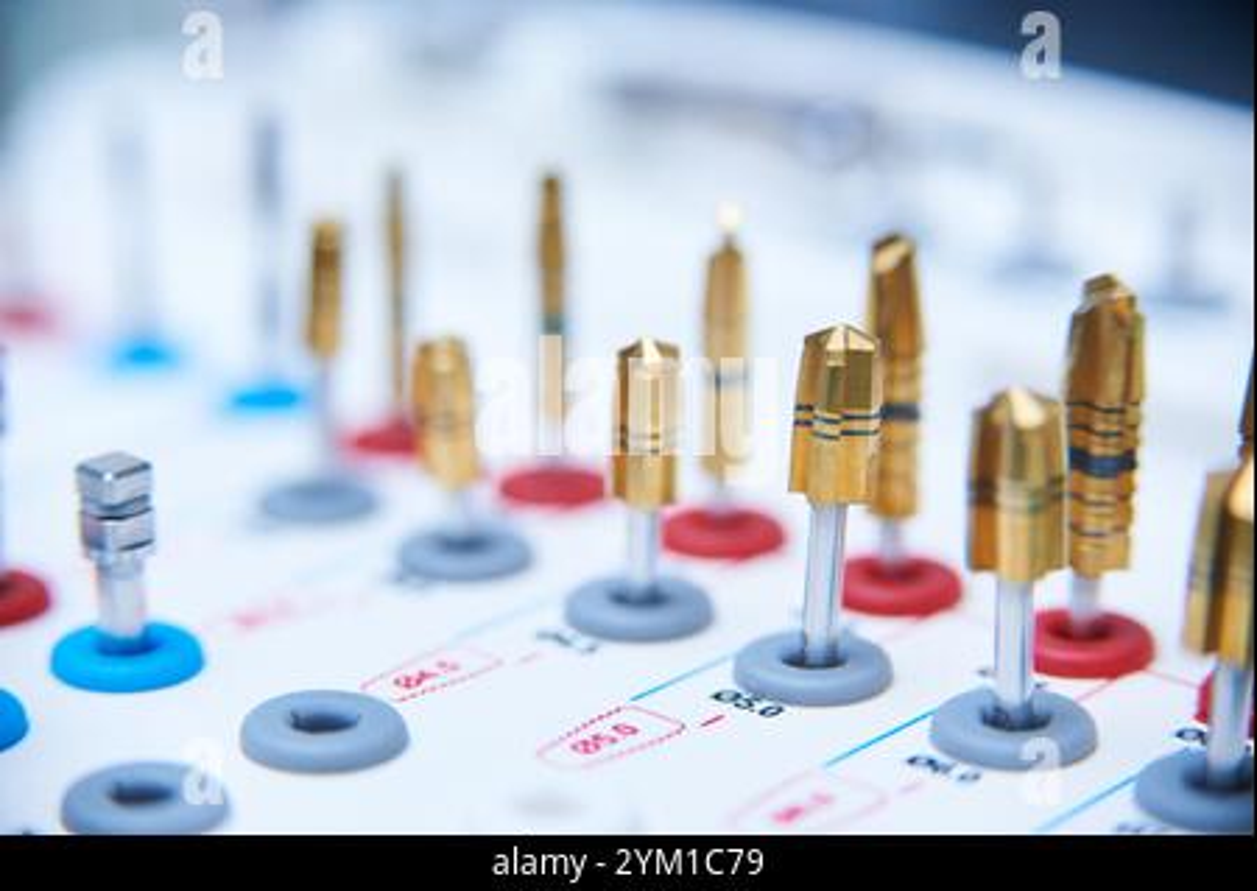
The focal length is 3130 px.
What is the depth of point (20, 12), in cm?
31.4
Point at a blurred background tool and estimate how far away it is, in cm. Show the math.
Pixel: (551, 375)
Edges: (551, 174), (554, 506)
Size in pixels = sqrt((554 - 551)**2 + (506 - 174)**2) = 332 px
Physical size ~ 2.5 cm
Distance from the camera = focal length * physical size / size in pixels = 3130 * 2.5 / 332 = 23.6 cm
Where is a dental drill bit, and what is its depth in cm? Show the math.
Pixel: (828, 495)
Edges: (811, 705), (844, 325)
Size in pixels = sqrt((844 - 811)**2 + (705 - 325)**2) = 381 px
Physical size ~ 2.3 cm
Distance from the camera = focal length * physical size / size in pixels = 3130 * 2.3 / 381 = 18.9 cm
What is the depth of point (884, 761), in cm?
18.7
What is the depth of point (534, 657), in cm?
20.2
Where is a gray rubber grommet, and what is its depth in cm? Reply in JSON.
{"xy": [322, 733], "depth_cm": 18.9}
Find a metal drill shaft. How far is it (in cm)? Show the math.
Pixel: (1101, 437)
Edges: (1090, 632), (1110, 275)
Size in pixels = sqrt((1110 - 1090)**2 + (632 - 275)**2) = 358 px
Physical size ~ 2.2 cm
Distance from the camera = focal length * physical size / size in pixels = 3130 * 2.2 / 358 = 19.2 cm
